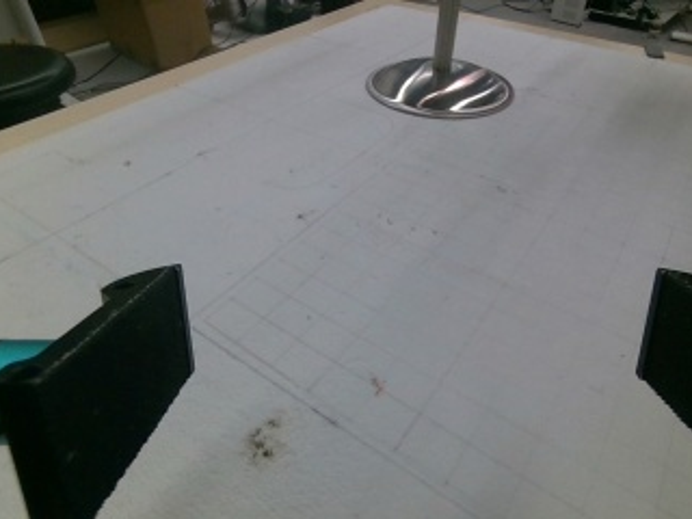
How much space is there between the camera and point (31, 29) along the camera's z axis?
1660mm

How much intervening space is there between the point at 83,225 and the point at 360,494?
0.802 ft

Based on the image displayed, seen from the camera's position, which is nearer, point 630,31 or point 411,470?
point 411,470

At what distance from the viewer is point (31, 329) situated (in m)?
0.246

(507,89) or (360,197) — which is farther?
(507,89)

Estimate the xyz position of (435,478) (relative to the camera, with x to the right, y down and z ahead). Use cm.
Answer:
(3.6, 8.8, 18.6)

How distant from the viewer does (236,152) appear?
1.250 ft

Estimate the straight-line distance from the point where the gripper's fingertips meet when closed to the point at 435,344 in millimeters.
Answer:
131

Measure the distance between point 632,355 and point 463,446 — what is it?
0.342 feet

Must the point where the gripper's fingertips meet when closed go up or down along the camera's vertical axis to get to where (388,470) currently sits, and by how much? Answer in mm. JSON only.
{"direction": "down", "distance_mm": 78}

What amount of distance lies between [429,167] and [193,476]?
265mm

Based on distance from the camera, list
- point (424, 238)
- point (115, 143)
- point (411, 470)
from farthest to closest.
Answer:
point (115, 143)
point (424, 238)
point (411, 470)

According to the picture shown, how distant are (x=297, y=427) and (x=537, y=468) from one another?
0.101 metres

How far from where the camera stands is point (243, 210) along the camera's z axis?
32.1cm

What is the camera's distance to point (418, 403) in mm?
211

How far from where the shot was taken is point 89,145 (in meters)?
0.389

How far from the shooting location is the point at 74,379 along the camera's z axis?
0.062 metres

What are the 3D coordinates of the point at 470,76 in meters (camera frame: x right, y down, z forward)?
(0.127, -0.187, 0.473)

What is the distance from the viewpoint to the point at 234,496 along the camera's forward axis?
182 mm

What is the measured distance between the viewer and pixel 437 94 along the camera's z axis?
0.445 meters

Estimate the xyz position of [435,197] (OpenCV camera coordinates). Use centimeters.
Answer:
(6.4, -4.4, 33.1)

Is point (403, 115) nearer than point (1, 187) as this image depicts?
No

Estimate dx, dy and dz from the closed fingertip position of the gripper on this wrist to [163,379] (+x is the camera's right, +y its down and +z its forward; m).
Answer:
(-0.047, 0.014, -0.029)

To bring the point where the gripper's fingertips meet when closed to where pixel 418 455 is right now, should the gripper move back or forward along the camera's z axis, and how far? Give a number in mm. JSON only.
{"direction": "forward", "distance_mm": 80}

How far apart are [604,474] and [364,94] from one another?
387 mm

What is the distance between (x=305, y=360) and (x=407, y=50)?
0.458 m

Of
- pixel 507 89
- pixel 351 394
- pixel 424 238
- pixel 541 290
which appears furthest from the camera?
pixel 507 89
